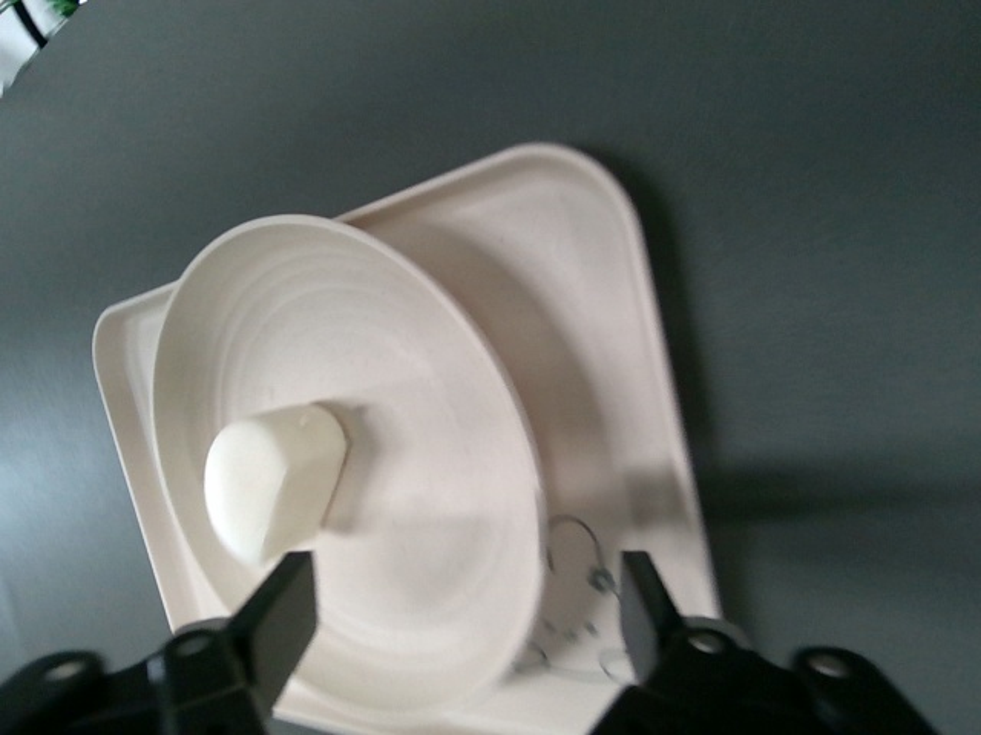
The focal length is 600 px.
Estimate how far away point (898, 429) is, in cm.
15.7
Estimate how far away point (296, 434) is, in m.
0.23
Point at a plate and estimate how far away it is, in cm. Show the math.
Location: (295, 310)
Edge pixels: (232, 230), (466, 698)
Span in pixels = √((466 − 232)² + (698 − 230)²) = 523 px
Actual span ≈ 20.7 cm
Depth = focal length × actual span / span in pixels = 600 × 20.7 / 523 = 23.7 cm
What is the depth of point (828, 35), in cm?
14.9
